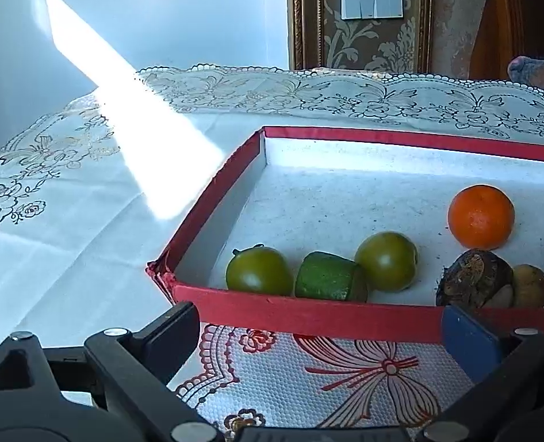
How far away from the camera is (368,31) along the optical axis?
901 millimetres

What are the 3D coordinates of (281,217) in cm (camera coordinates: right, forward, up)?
(0.7, 30.0, 0.3)

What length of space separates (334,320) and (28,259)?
221mm

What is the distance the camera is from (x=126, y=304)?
0.771 feet

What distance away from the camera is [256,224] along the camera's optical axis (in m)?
0.294

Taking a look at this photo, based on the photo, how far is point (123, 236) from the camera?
0.955 feet

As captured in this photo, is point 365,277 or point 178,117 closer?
point 365,277

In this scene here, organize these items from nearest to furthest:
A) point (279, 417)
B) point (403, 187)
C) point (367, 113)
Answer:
point (279, 417) < point (403, 187) < point (367, 113)

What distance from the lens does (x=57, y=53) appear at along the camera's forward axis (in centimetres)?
71.6

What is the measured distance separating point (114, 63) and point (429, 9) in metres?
0.763

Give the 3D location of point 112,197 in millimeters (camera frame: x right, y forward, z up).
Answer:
(-131, 338, 18)

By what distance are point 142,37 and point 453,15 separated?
842mm

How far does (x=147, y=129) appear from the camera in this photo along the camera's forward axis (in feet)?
1.528

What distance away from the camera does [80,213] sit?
319mm

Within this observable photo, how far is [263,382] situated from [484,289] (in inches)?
4.34

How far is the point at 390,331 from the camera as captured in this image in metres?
0.189

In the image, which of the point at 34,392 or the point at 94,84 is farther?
the point at 94,84

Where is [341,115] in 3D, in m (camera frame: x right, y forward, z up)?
(0.077, 0.468, 0.117)

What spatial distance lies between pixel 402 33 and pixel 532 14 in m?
0.491

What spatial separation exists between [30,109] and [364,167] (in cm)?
70.8

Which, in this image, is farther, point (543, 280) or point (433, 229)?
point (433, 229)

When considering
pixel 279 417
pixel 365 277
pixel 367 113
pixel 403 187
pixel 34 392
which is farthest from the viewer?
pixel 367 113

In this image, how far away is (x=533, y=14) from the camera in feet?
3.323
